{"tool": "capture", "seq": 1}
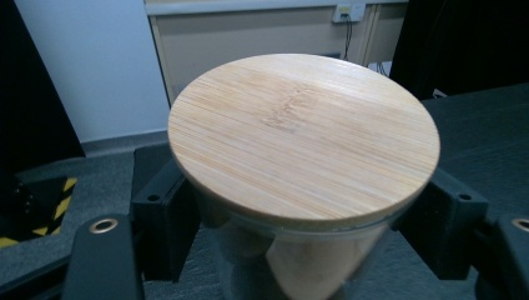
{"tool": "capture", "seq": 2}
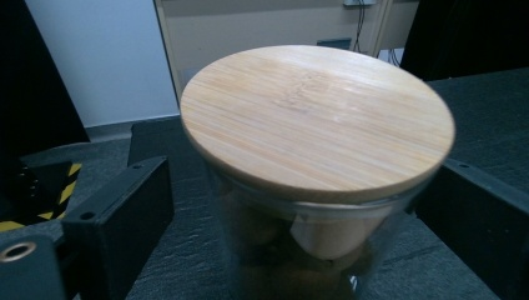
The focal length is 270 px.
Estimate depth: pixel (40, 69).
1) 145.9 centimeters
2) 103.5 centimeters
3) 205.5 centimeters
2
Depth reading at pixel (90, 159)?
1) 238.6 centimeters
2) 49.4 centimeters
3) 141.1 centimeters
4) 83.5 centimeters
3
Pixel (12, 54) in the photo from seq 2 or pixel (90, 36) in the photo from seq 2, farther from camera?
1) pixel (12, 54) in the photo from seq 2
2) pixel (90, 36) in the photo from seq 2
2
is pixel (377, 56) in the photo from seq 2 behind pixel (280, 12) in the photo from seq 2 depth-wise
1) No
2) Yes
2
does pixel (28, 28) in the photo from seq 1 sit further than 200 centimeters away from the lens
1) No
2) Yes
1
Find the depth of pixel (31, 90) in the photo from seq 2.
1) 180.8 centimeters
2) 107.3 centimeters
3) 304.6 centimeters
2
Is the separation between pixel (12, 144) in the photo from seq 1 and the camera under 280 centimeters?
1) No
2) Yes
2
